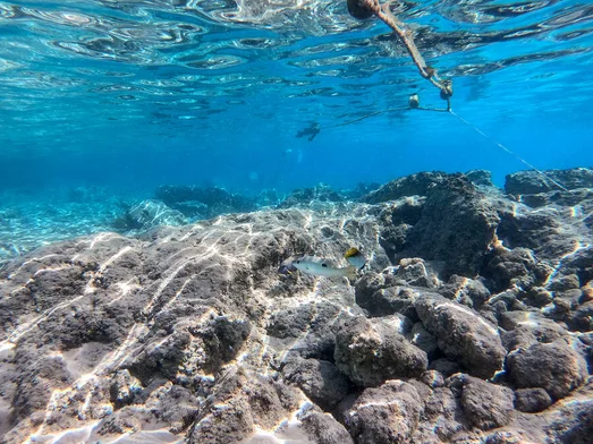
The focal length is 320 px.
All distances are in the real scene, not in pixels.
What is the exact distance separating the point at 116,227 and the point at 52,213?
1184 centimetres

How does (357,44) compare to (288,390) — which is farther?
(357,44)

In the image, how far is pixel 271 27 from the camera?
13102 millimetres

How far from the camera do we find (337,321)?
422 centimetres

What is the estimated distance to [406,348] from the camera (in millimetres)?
3209

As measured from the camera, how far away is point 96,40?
13.4 metres

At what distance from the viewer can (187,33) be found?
43.1ft

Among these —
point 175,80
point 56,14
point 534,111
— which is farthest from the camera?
point 534,111

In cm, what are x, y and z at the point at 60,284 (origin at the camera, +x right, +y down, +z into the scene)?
(-310, 82, 407)

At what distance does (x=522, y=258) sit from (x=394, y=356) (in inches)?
165

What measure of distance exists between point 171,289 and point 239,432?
6.61 ft

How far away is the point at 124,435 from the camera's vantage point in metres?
2.46

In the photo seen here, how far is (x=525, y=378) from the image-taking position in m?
3.18

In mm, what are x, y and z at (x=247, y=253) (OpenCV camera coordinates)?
(-688, 432, 4423)

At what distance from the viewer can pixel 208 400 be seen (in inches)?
99.1

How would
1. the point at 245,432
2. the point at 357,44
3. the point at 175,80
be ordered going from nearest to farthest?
the point at 245,432, the point at 357,44, the point at 175,80

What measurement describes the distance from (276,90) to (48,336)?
72.9 ft

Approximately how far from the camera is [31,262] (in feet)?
13.9

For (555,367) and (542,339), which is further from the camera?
(542,339)

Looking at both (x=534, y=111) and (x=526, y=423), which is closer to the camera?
(x=526, y=423)

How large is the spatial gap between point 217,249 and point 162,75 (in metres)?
17.7

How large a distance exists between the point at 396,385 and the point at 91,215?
80.4 feet

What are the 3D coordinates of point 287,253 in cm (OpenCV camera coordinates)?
(-15, 48, 489)
